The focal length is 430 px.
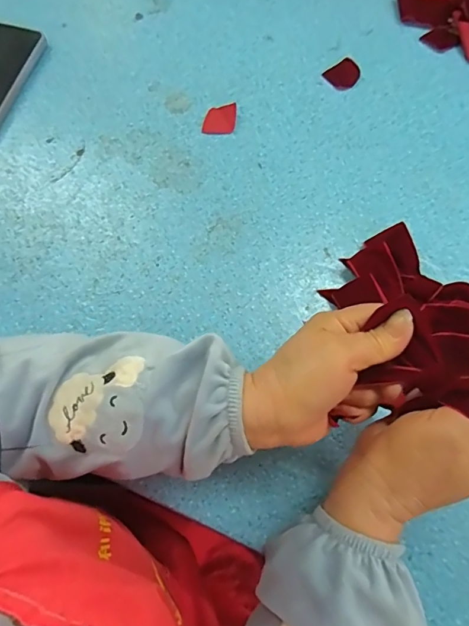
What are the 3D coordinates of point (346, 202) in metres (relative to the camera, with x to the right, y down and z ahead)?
(0.111, -0.110, 0.426)

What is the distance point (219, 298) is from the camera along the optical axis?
1.297 feet

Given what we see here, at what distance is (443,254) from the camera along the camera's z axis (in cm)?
40.7

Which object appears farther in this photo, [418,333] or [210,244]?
[210,244]

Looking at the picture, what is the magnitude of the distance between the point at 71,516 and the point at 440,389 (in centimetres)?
25.9

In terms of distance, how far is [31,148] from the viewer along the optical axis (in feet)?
1.468

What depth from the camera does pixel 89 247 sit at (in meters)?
0.411

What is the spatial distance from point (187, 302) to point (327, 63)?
328 millimetres

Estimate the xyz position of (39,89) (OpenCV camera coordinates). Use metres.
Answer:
(-0.221, -0.253, 0.478)

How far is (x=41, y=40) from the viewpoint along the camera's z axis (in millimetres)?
483

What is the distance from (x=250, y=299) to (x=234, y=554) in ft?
0.902

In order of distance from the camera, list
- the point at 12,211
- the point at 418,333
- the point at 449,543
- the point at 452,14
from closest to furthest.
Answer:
the point at 418,333
the point at 449,543
the point at 12,211
the point at 452,14

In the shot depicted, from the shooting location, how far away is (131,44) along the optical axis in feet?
1.619

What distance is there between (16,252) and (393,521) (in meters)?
0.385

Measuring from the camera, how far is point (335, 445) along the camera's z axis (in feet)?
1.160

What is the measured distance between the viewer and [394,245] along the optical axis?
0.391 metres

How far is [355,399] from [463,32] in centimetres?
45.4

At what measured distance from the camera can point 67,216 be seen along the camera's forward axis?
0.421 meters

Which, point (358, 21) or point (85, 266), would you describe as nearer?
point (85, 266)

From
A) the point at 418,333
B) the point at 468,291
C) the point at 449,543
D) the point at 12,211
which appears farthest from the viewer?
the point at 12,211

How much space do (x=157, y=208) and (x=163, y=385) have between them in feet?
0.713

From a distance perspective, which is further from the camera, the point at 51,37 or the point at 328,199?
the point at 51,37

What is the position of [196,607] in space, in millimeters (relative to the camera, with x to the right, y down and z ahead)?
(-36, 281, 417)
